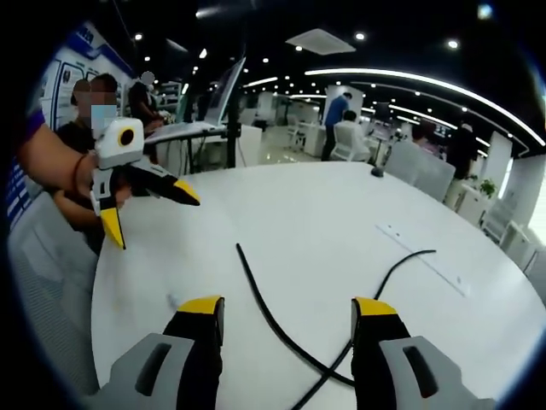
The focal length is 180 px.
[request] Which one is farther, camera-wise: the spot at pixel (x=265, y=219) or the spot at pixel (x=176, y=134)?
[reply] The spot at pixel (x=176, y=134).
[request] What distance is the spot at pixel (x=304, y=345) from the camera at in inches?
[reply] About 6.3 inches.
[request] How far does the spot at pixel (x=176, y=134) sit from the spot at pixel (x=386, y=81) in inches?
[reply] About 220.2 inches.
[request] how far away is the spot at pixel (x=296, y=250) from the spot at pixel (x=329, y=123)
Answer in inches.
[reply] About 131.7 inches.
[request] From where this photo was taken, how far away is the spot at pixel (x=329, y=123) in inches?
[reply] About 118.3 inches.
